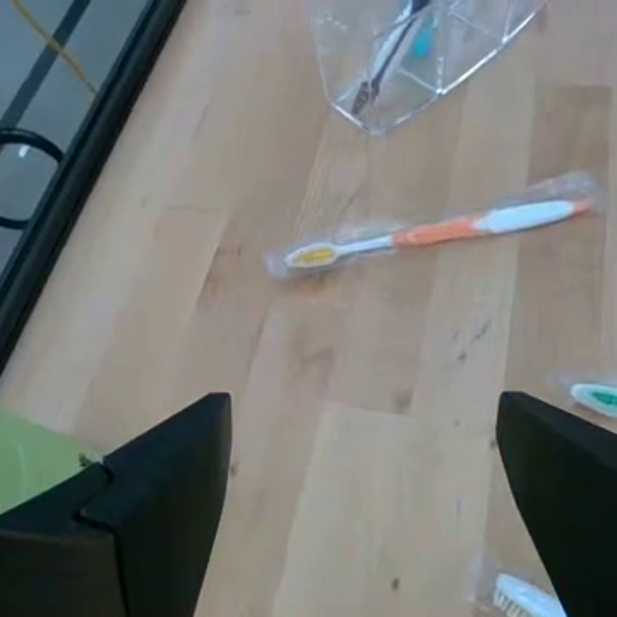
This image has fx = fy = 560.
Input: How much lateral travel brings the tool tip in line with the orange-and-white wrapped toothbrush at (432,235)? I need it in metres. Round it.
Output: 0.06 metres right
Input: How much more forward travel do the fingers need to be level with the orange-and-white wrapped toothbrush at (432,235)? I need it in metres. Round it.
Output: 0.24 metres
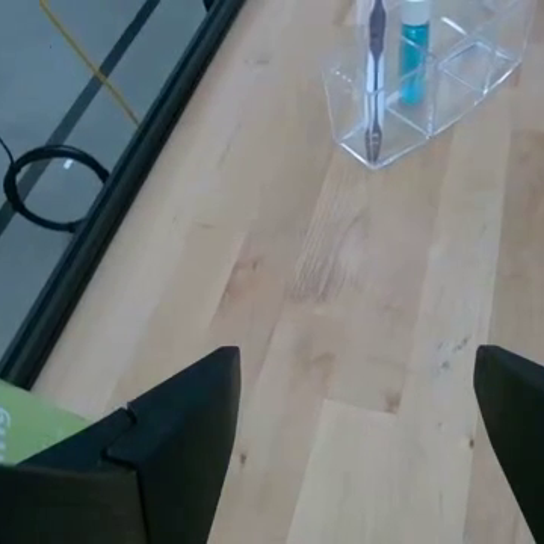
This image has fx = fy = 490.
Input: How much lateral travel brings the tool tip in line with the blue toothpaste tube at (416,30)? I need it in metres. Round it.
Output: 0.07 metres right
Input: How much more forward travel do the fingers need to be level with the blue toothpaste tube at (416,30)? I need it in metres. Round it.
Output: 0.31 metres
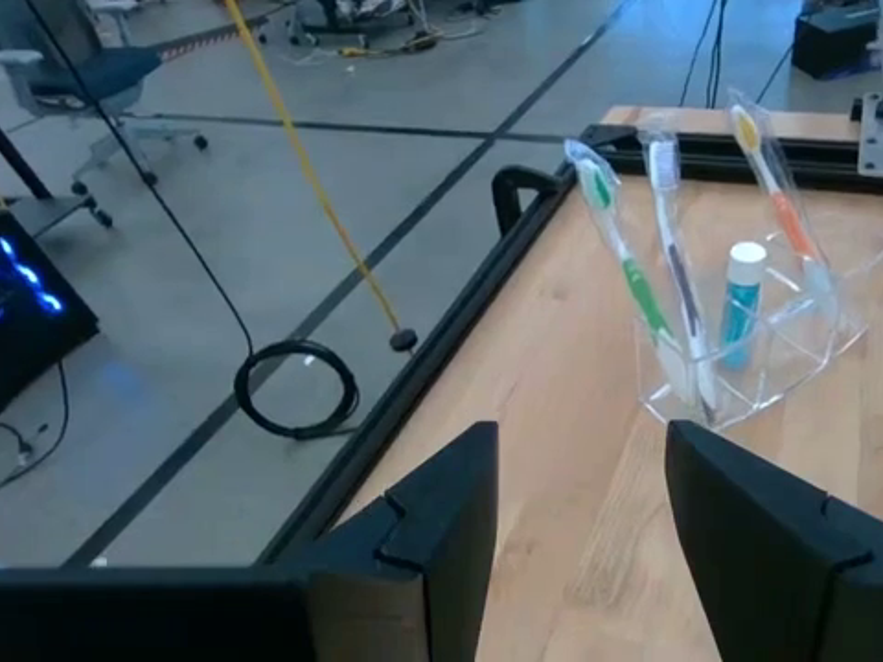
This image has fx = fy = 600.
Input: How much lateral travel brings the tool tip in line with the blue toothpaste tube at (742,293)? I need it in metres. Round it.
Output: 0.13 metres right
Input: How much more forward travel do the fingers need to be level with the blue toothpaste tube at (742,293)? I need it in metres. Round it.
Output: 0.28 metres
